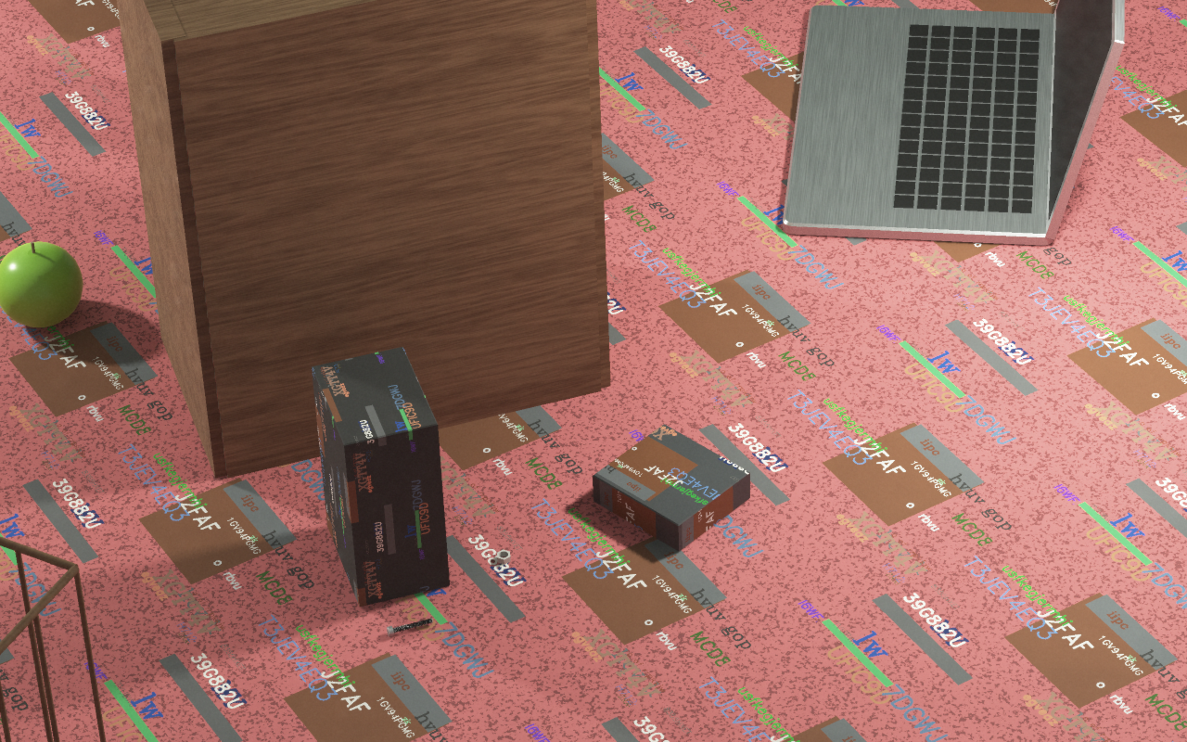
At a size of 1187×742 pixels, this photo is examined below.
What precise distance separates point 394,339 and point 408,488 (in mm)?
177

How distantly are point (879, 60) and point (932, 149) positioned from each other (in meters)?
0.137

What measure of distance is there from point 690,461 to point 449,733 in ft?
1.008

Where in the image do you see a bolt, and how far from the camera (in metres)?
(405, 627), 2.709 metres

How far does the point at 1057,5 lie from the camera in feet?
10.719

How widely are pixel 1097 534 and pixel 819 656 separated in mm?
242

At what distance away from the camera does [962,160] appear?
311.2cm

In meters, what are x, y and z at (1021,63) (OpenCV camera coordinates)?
(0.363, -0.261, 3.217)

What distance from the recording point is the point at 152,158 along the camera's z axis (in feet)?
9.142

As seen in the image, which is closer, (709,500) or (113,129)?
(709,500)

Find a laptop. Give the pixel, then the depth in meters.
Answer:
[947, 120], 3.158 meters

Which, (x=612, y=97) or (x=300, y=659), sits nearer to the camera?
(x=300, y=659)

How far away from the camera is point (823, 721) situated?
103.52 inches

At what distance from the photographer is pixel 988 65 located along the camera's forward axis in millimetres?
3217

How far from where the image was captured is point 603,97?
3220mm

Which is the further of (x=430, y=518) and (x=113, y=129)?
(x=113, y=129)

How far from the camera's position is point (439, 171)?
8.987ft

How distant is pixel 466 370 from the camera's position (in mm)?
2861

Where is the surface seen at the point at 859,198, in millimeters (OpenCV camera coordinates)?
(216, -140, 3077)
